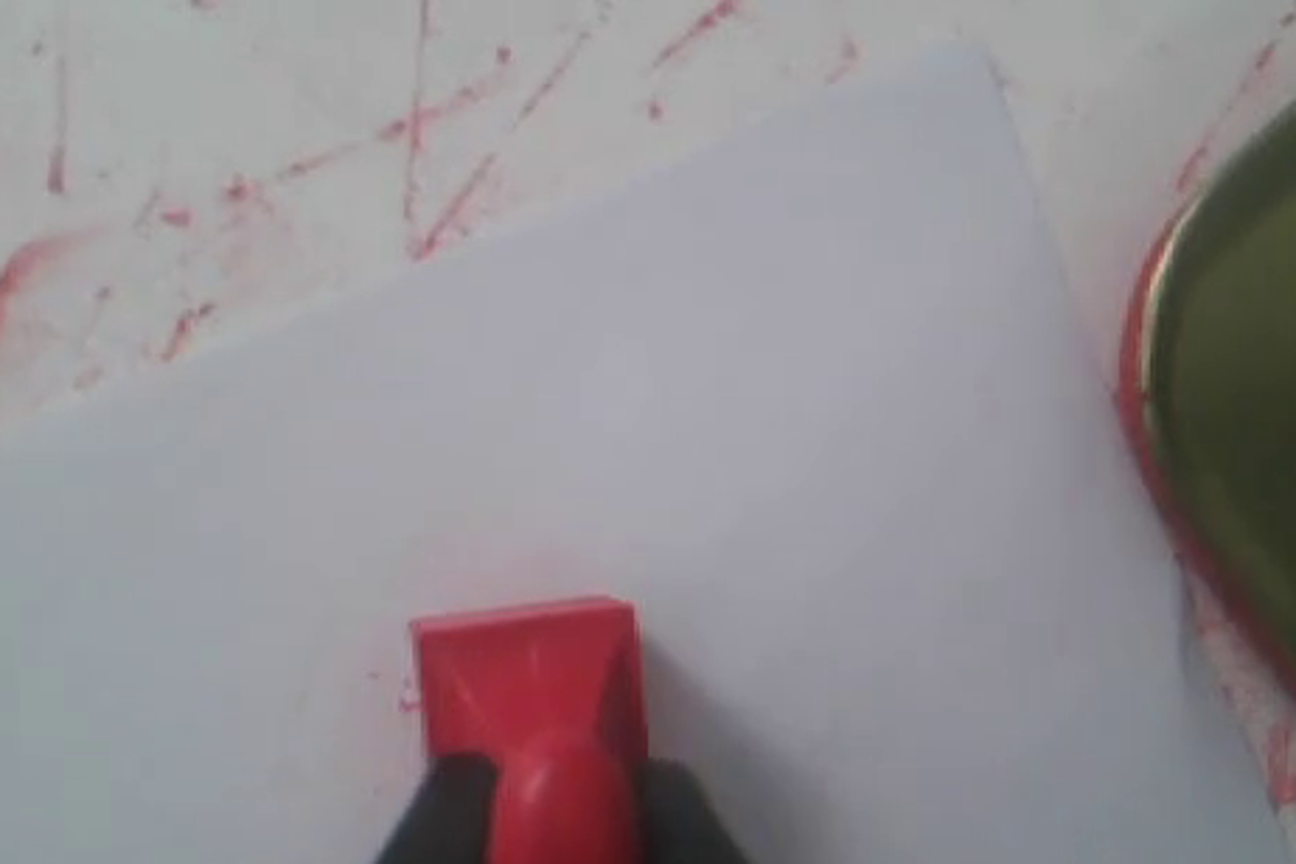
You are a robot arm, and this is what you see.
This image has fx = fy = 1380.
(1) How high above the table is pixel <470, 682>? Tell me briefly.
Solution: It's 0.026 metres up.
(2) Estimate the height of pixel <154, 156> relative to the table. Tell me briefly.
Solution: Its height is 0.000 metres.
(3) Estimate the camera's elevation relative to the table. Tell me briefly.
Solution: The camera is at 0.144 metres.
